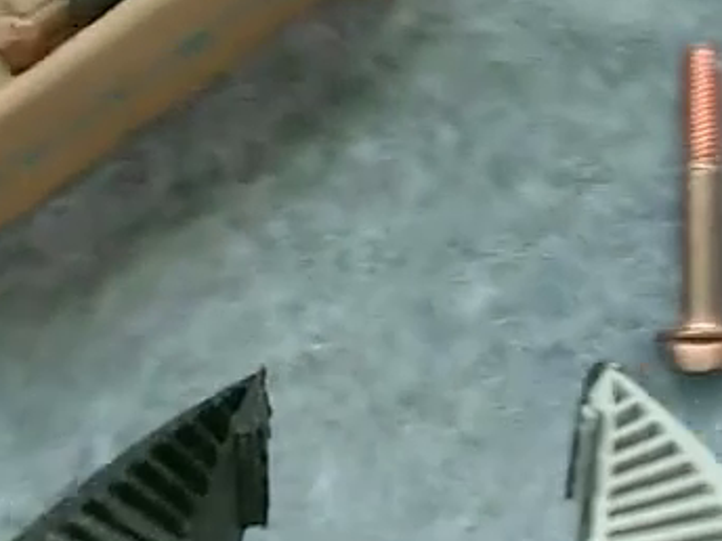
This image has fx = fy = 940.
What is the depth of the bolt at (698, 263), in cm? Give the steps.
Actual span ≈ 6.3 cm
Edge pixels: (682, 99), (709, 372)
Span in the image = √((709 − 682)² + (372 − 99)²) = 274 px
Distance = focal length × actual span / span in the image = 940 × 6.3 / 274 = 21.6 cm
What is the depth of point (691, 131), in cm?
21.4
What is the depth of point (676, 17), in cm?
22.3
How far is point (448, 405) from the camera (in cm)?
21.9
